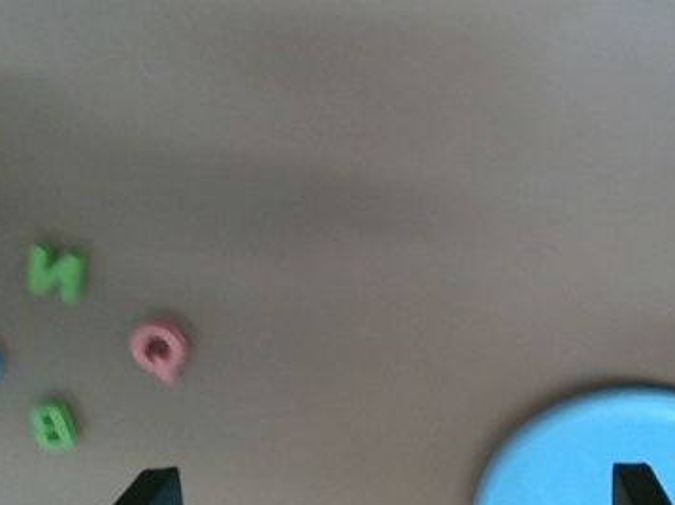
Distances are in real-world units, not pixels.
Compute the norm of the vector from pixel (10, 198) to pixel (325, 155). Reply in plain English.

It comes to 19.7 centimetres.

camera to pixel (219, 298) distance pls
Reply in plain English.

It's about 46.4 centimetres away.

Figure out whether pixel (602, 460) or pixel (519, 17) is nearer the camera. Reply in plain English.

It's pixel (519, 17).

